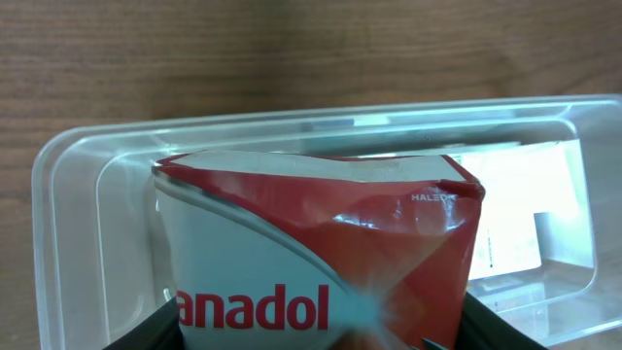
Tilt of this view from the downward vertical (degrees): 12 degrees
